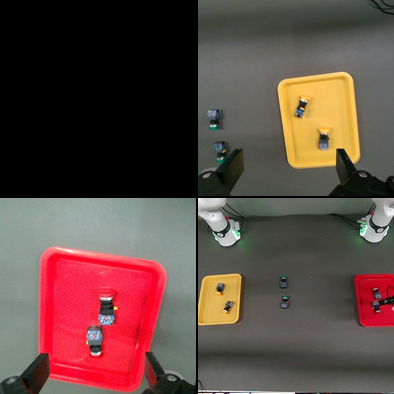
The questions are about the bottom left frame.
1. fingertips—the red tray at x=69, y=304 distance?
1) 0.141 metres
2) 0.048 metres
3) 0.082 metres
4) 0.242 metres
4)
